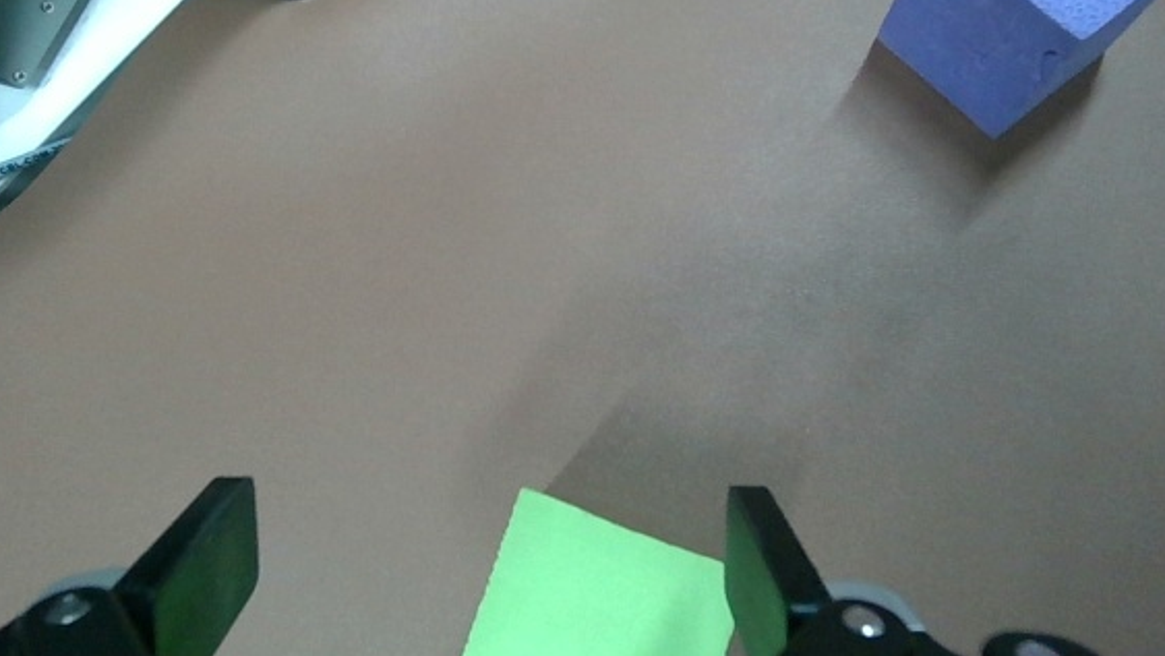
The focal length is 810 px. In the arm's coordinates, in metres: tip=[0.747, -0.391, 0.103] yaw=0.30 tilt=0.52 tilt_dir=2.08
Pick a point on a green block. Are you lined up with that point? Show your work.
Green block: at (599, 617)
Going straight down, the gripper lands at: (523, 534)
Offset right in the image ≈ 0.018 m
Offset up in the image ≈ -0.019 m
Image right, in the arm's axes = (cos(yaw), sin(yaw)) = (cos(0.30), sin(0.30)) = (0.955, 0.296)
Image up, in the arm's axes = (-sin(yaw), cos(yaw)) = (-0.296, 0.955)
Move = offset right × image right + offset up × image up = 0.018 × (0.955, 0.296) + (-0.019) × (-0.296, 0.955) = (0.023, -0.013) m
New position = tip + move = (0.747, -0.391) + (0.023, -0.013) = (0.770, -0.404) m
Distance to move = √(0.023² + (-0.013)²) = 0.026 m
Lined up (within 0.02 m)? 0.026 ≥ 0.02, so no
